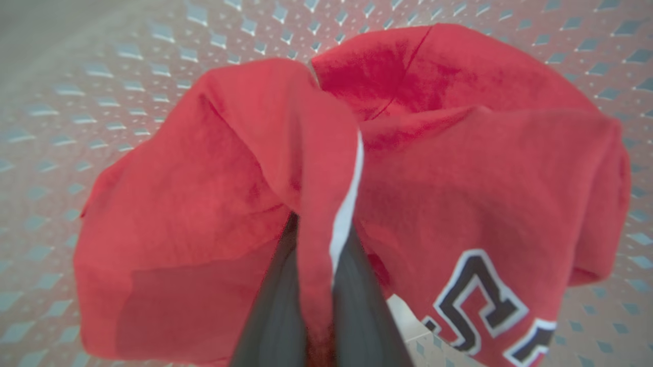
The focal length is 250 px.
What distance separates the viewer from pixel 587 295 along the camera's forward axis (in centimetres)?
13.5

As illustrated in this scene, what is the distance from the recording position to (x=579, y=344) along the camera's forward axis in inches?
4.98

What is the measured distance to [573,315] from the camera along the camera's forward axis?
0.14 meters

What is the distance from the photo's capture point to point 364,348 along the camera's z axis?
0.164 feet
